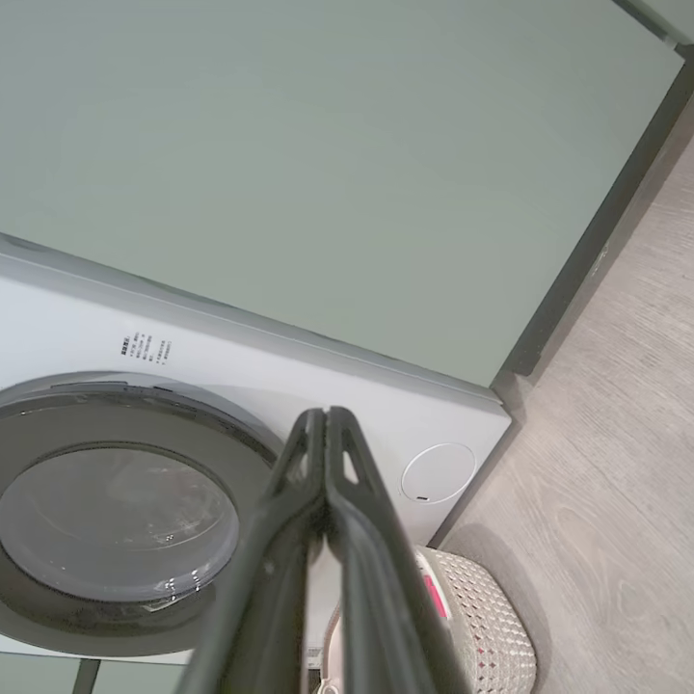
the way the white washer has to move sideways to be horizontally centred in the shot: right.
The way the cream perforated basket at pixel <493, 631> must go, vertically in the frame, to land at the white washer is up.
direction to move the cream perforated basket at pixel <493, 631> to reach the pale green cabinet at pixel <189, 145>, left or right: left
The way the cream perforated basket at pixel <493, 631> must go, vertically in the frame, to land at the pale green cabinet at pixel <189, 145> is up.
Pushing the round white hatch to the pale green cabinet at pixel <189, 145> moves it, in depth from the camera, closer
The position of the round white hatch at pixel <439, 471>, relative to the cream perforated basket at pixel <493, 631> in the camera's left/right, up/down and forward/back directions, is 0.032m to the left, 0.164m up and 0.145m forward.
